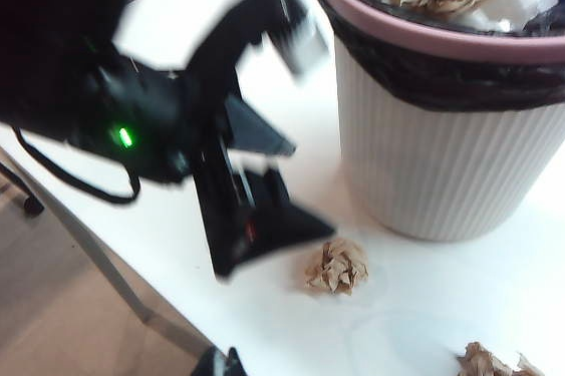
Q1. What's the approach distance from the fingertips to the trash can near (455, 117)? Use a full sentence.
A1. The gripper's remaining advance to be level with the trash can near (455, 117) is 22.7 cm.

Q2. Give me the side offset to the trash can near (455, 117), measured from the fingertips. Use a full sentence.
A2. To line the gripper up with the trash can near (455, 117), it needs to move 13.6 cm right.

